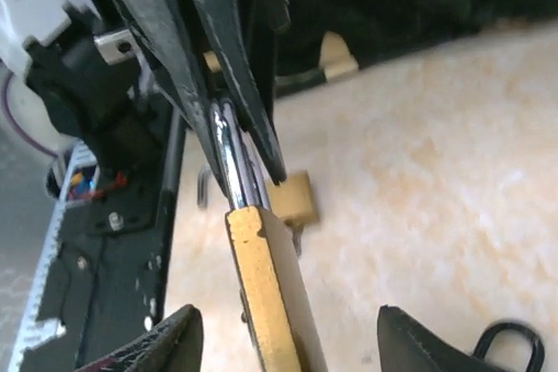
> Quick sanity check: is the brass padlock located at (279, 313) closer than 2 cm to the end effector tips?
no
